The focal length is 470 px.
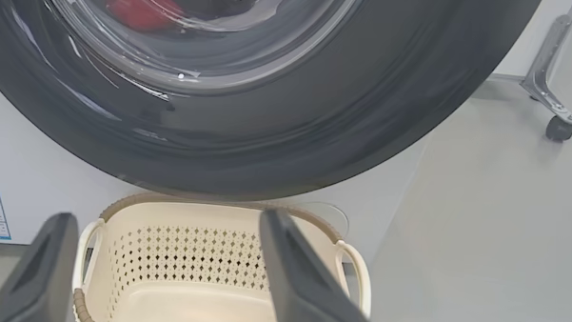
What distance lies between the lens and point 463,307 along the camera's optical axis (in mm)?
685

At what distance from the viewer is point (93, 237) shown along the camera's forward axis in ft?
1.509

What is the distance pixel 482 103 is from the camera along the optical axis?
1266 millimetres

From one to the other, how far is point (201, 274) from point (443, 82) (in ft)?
1.229

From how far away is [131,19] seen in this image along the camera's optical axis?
1.482ft

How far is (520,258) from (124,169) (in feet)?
2.090

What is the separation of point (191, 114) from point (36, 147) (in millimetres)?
209

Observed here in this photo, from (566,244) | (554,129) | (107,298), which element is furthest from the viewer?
(554,129)

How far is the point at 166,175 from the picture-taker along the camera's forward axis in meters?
0.409

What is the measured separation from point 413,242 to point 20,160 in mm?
578

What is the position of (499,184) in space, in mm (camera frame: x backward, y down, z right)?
(-970, 43, 376)

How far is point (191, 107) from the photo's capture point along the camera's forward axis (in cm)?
40.7

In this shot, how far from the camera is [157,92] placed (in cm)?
41.1

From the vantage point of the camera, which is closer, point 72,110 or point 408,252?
point 72,110

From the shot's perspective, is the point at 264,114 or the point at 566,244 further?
the point at 566,244

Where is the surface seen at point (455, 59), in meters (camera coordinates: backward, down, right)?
(-0.342, -0.066, 0.106)

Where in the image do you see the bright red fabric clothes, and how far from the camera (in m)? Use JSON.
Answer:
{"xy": [135, 5], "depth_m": 0.455}

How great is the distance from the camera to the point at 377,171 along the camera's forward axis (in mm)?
572
